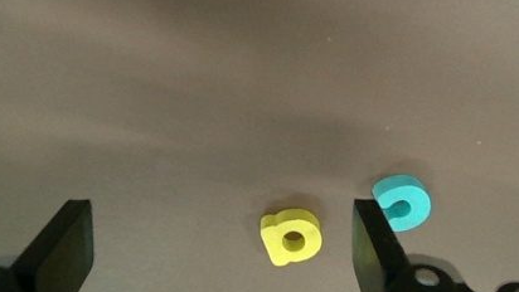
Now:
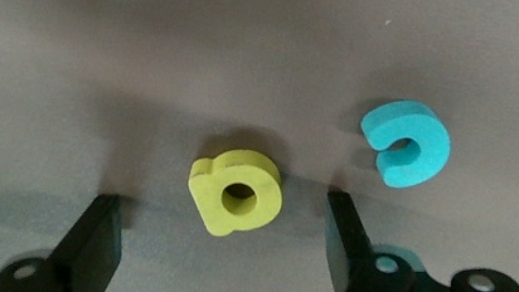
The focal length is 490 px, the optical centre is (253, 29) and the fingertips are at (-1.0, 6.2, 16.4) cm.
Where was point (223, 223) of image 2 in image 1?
[282, 257]
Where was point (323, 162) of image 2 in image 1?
[347, 216]
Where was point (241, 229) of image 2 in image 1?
[294, 261]
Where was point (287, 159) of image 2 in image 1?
[324, 214]
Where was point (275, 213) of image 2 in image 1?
[317, 249]
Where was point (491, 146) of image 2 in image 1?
[459, 205]
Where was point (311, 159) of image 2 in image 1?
[340, 214]
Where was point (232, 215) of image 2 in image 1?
[289, 251]
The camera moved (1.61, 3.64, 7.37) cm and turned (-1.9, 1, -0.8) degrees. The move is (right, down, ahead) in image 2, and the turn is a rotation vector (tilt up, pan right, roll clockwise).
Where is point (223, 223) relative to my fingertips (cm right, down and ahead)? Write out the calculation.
Same point in image 1: (282, 257)
Lens distortion: small
Without the rotation = (282, 257) rotated by (1.9, -1, 0.8) degrees = (270, 238)
Shift in x = 270 − 223 = 47 px
Pixels from centre = 270 − 253 = 17 px
Depth = (focal length × move right − pixels from centre × move ahead) ÷ shift = (490 × 1.61 − 17 × 7.37) ÷ 47 = (788.9 − 125.29) ÷ 47 = 663.61 ÷ 47 = 14.1 cm
Right of the camera = (x − centre x) × depth ÷ focal length = (223 − 253) × 14.1 ÷ 490 = -0.9 cm
Down from the camera = (y − centre y) × depth ÷ focal length = (223 − 29) × 14.1 ÷ 490 = 5.6 cm
From the fingertips = (right, down, depth) − fingertips = (-0.9, 5.6, 14.1) − (-1.0, 6.2, 16.4) = (0.1, -0.6, -2.3) cm
Between the fingers? yes
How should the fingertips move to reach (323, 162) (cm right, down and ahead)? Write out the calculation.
Same point in image 1: (347, 216)
Lens distortion: small
Without the rotation = (347, 216) rotated by (1.9, -1, 0.8) degrees = (335, 198)
Shift in y = 198 − 162 = 36 px
Pixels from centre = 198 − 29 = 169 px
Depth = (focal length × move down − pixels from centre × move ahead) ÷ shift = (490 × 3.64 − 169 × 7.37) ÷ 36 = (1783.6 − 1245.53) ÷ 36 = 538.07 ÷ 36 = 14.9 cm
Right of the camera = (x − centre x) × depth ÷ focal length = (323 − 253) × 14.9 ÷ 490 = 2.1 cm
Down from the camera = (y − centre y) × depth ÷ focal length = (162 − 29) × 14.9 ÷ 490 = 4.0 cm
From the fingertips = (right, down, depth) − fingertips = (2.1, 4.0, 14.9) − (-1.0, 6.2, 16.4) = (3.1, -2.2, -1.5) cm
Between the fingers? no
